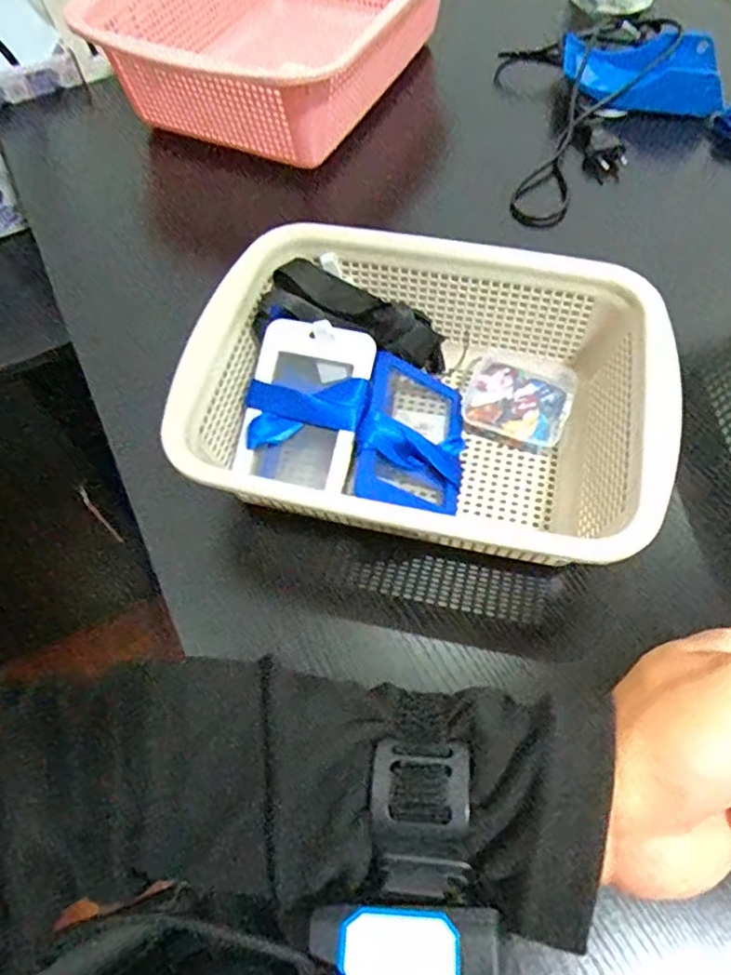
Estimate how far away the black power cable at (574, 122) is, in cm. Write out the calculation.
Edge pixels: (666, 17), (526, 227)
Real span ≈ 24.1 cm
Apparent span = √((666 − 526)² + (227 − 17)²) = 252 px
Focal length ≈ 610 px
Distance from the camera = focal length × real span ÷ apparent span = 610 × 24.1 ÷ 252 = 58.3 cm
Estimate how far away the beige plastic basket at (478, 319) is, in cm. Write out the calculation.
Edge pixels: (178, 362), (679, 461)
Real span ≈ 30.9 cm
Apparent span = √((679 − 178)² + (461 − 362)²) = 511 px
Distance from the camera = focal length × real span ÷ apparent span = 610 × 30.9 ÷ 511 = 36.9 cm
